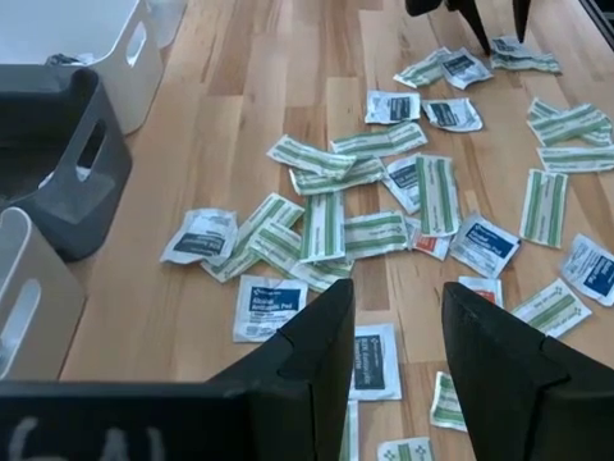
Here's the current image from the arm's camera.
The TCP must translate sideways to align with the green-and-white strip packet seen at (543, 210), by 14.2cm right.
The arm's lateral step to align the jaws with the white bin seen at (12, 270) is 20.4cm left.
Distance from the fingertips to the white packet seen at (598, 273): 28.0cm.
Measured along the approach axis, the fingertips are short of the green-and-white strip packet seen at (543, 210) by 25.2cm.
The approach-axis offset between the TCP and the white bin seen at (12, 270) is 10.5cm.
